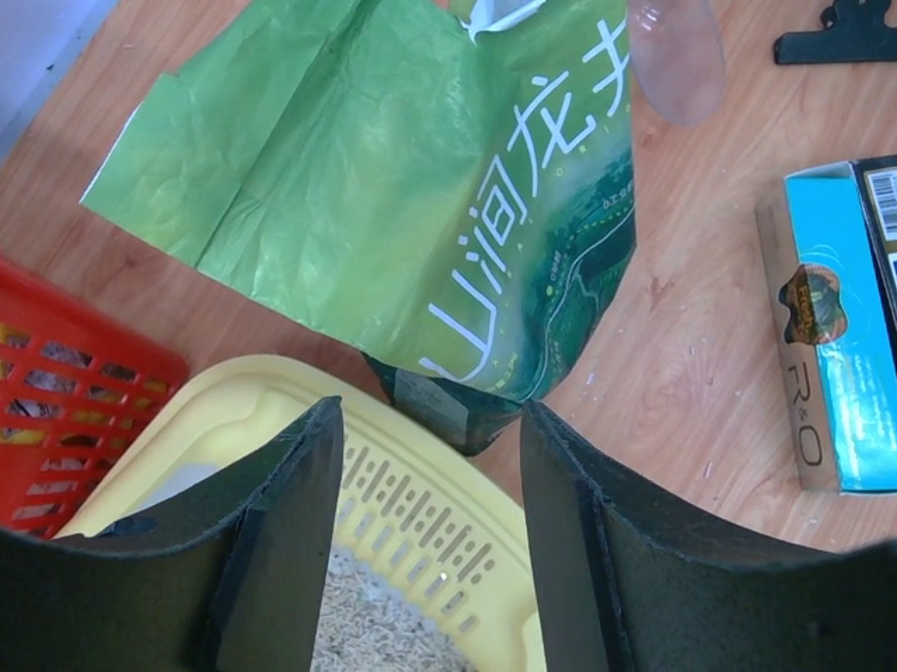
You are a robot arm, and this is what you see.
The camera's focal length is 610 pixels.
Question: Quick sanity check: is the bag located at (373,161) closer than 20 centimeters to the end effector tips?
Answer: Yes.

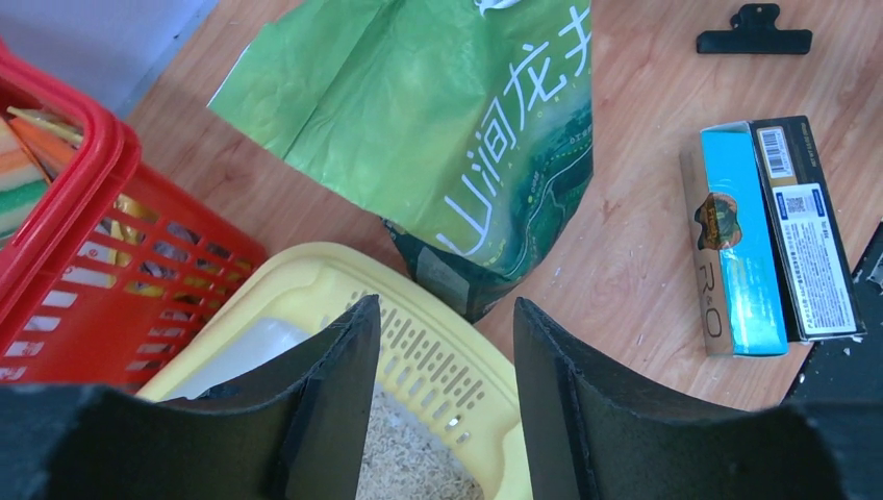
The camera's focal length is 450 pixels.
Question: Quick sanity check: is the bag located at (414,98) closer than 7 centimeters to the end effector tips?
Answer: No.

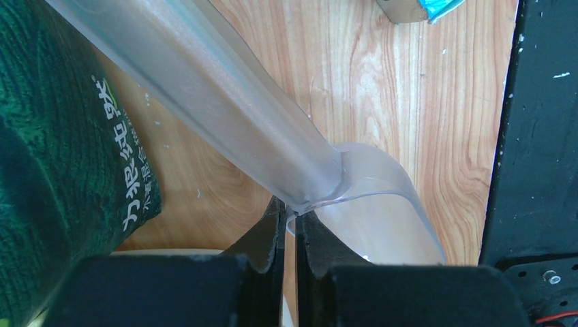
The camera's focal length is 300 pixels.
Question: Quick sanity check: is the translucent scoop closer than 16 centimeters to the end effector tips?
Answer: Yes.

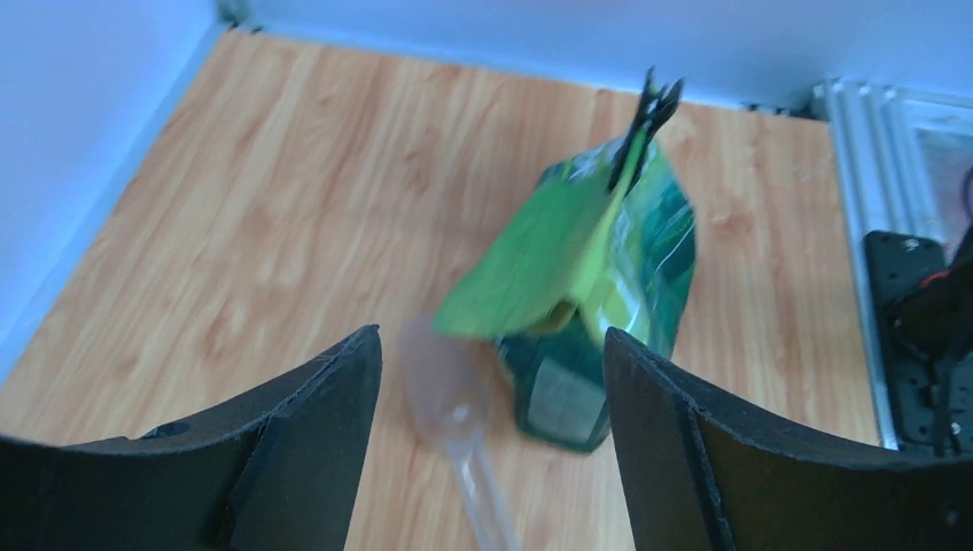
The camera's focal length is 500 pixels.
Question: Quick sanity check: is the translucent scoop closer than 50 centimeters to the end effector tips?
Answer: Yes.

